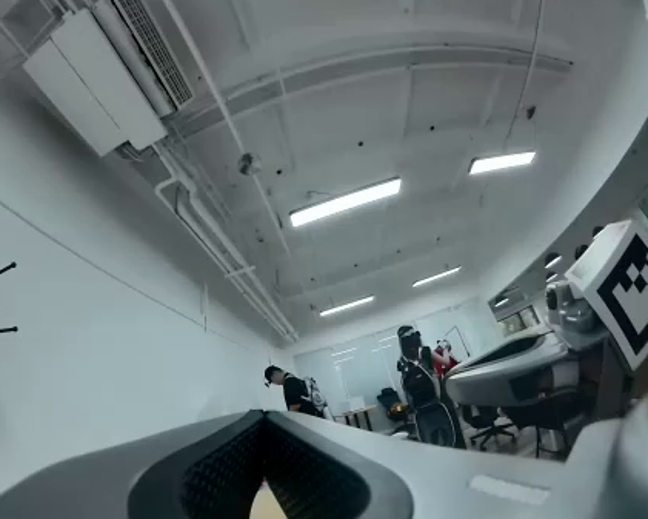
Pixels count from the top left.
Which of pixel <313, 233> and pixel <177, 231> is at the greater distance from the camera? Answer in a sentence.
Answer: Of the two, pixel <313, 233> and pixel <177, 231>, the farther is pixel <313, 233>.
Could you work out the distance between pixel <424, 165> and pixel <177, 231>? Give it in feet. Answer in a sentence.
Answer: As the crow flies, pixel <424, 165> to pixel <177, 231> is 10.9 ft.
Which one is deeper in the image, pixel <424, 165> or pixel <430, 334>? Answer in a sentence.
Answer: From the camera's viewpoint, the farther of pixel <430, 334> and pixel <424, 165> is pixel <430, 334>.
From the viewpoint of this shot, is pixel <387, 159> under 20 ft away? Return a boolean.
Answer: True
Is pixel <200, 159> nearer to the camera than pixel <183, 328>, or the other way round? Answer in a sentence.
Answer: Of pixel <200, 159> and pixel <183, 328>, the one nearer the lens is pixel <183, 328>.
